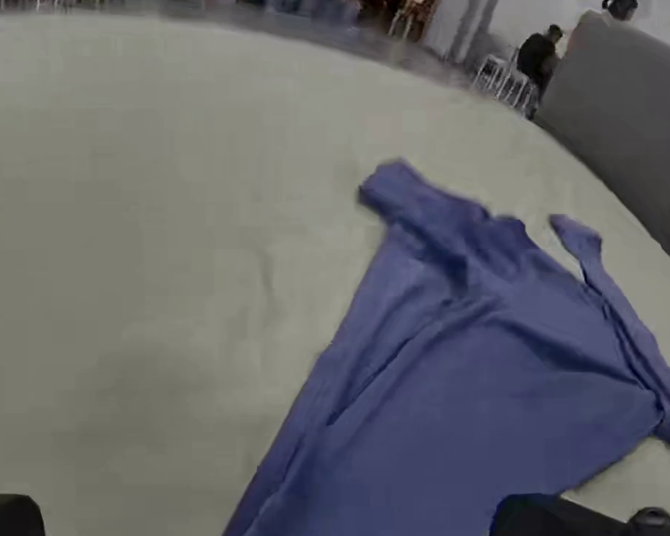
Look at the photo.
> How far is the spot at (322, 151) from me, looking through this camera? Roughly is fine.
It's 58 cm away.
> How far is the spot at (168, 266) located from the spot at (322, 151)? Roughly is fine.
Roughly 33 cm.
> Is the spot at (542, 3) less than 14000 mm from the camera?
yep
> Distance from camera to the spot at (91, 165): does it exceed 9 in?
yep
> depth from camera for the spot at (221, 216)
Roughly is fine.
39 cm from the camera.
